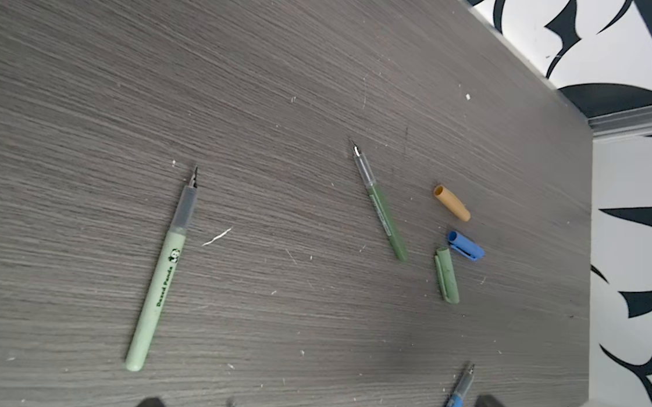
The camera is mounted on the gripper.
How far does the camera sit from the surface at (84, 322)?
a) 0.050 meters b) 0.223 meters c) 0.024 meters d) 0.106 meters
b)
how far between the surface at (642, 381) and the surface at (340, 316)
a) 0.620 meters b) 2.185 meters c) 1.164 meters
a)
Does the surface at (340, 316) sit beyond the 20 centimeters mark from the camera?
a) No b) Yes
b)
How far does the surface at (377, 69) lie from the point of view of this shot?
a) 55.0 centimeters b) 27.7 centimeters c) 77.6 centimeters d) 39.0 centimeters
d)
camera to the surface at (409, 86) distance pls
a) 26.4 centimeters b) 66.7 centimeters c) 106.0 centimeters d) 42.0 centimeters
d)
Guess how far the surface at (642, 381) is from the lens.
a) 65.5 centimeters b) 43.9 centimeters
a)
